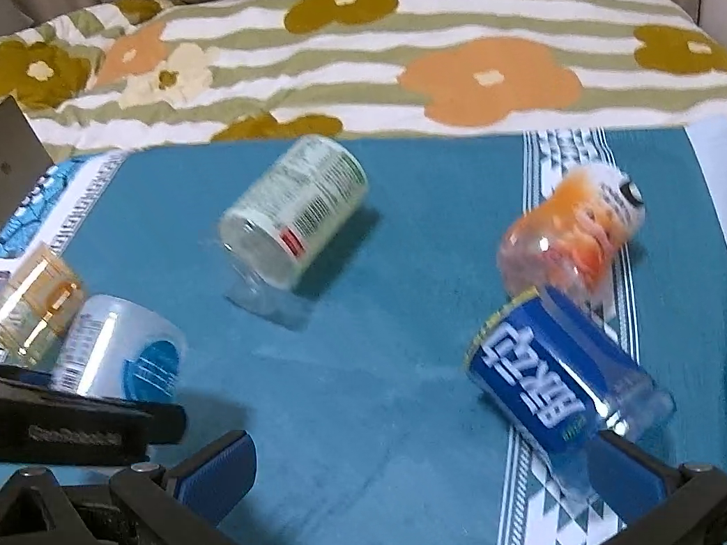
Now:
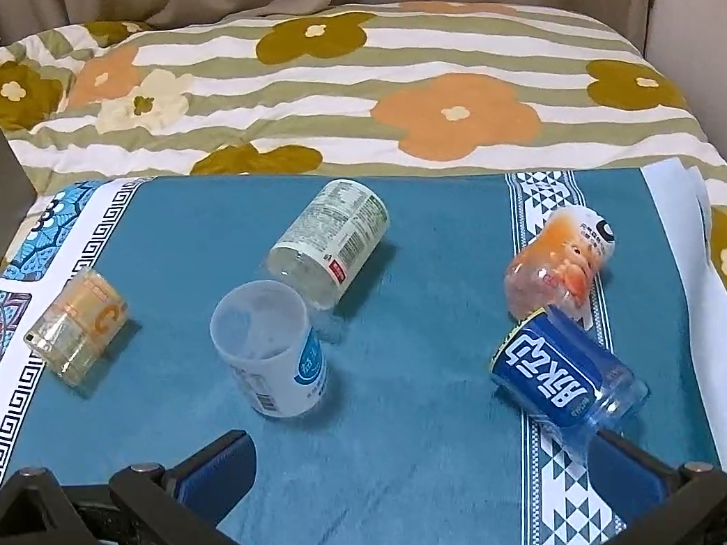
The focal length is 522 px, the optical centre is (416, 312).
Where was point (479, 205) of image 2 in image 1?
[486, 166]
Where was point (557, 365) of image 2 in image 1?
[547, 368]
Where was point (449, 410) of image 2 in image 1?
[419, 416]
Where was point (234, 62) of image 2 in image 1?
[261, 33]
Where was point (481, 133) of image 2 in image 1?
[516, 98]
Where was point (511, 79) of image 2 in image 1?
[551, 43]
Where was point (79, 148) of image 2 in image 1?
[100, 124]
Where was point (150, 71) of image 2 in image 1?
[177, 45]
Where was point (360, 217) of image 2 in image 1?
[327, 179]
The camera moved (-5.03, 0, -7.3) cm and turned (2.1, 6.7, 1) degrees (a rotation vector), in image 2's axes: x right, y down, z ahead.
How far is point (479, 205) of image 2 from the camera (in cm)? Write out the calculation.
Same point in image 1: (486, 166)
Lens distortion: small
Corrected for the turn = (486, 166) rotated by (-2.1, -6.7, -1) degrees = (422, 187)
Parallax in x = 422 - 479 = -57 px
Pixels from centre = 422 - 416 = 6 px
Depth = (focal length × move right - pixels from centre × move ahead) / parallax = (522 × (-5.03) - 6 × (-7.3)) / (-57) = (-2625.66 - (-43.8)) / (-57) = -2581.86 / (-57) = 45.3 cm
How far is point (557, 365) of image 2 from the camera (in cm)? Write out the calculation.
Same point in image 1: (547, 368)
Lens distortion: small
Corrected for the turn = (547, 368) rotated by (-2.1, -6.7, -1) degrees = (485, 384)
Parallax in x = 485 - 557 = -72 px
Pixels from centre = 485 - 416 = 69 px
Depth = (focal length × move right - pixels from centre × move ahead) / parallax = (522 × (-5.03) - 69 × (-7.3)) / (-72) = (-2625.66 - (-503.7)) / (-72) = -2121.96 / (-72) = 29.5 cm
